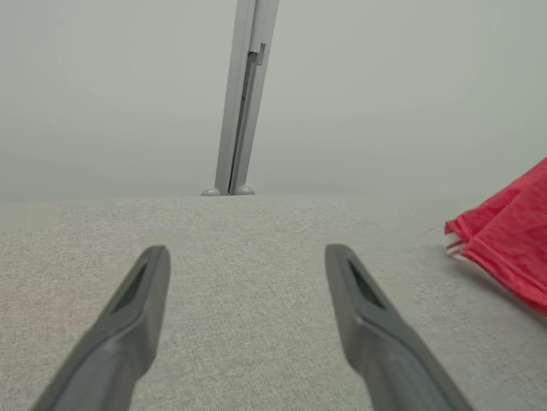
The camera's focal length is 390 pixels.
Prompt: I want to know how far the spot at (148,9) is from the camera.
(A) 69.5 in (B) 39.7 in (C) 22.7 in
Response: C

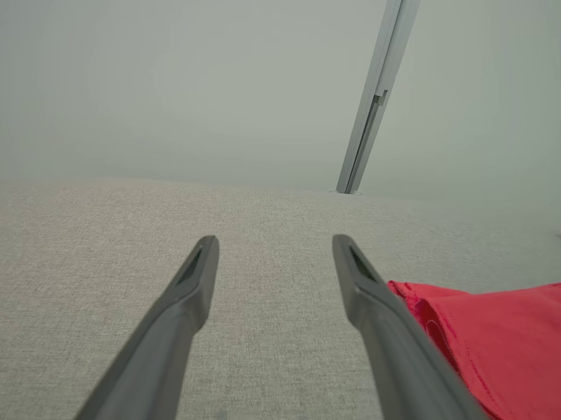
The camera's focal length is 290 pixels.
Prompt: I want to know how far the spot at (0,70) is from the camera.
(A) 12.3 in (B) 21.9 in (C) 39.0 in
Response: B

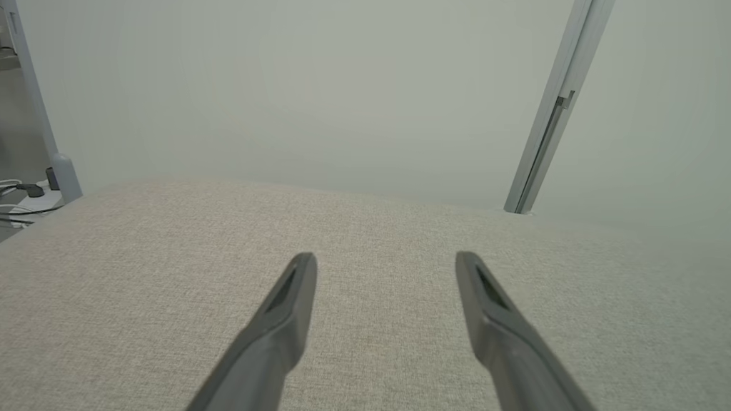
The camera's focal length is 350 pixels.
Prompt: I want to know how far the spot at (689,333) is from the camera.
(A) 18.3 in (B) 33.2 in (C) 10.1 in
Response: C

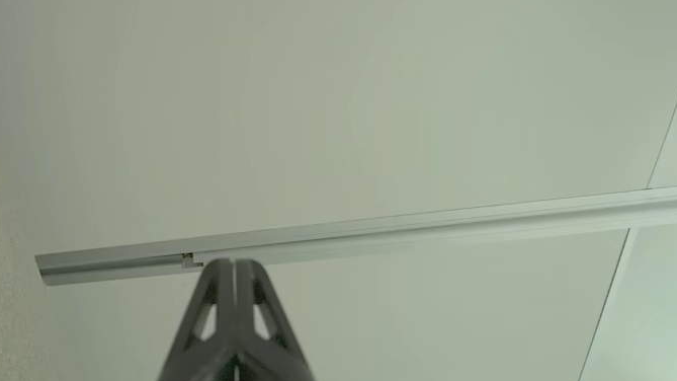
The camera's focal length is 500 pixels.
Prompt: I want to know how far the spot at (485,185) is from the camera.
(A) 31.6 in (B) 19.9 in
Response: A

